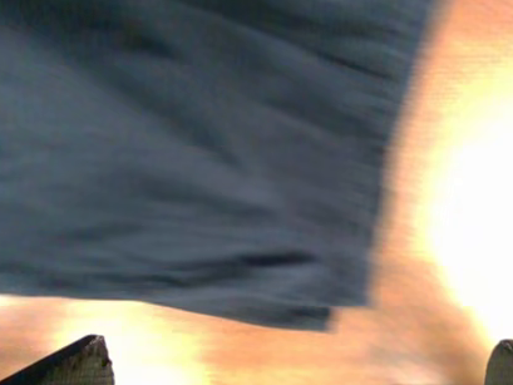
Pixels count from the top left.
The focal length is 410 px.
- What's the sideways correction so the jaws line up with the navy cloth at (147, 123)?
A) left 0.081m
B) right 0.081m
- A) left 0.081m
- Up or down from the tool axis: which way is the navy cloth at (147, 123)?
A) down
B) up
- B) up
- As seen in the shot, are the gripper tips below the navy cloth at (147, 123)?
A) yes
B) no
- A) yes
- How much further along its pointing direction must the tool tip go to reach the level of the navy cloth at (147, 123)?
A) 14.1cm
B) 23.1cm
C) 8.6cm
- A) 14.1cm
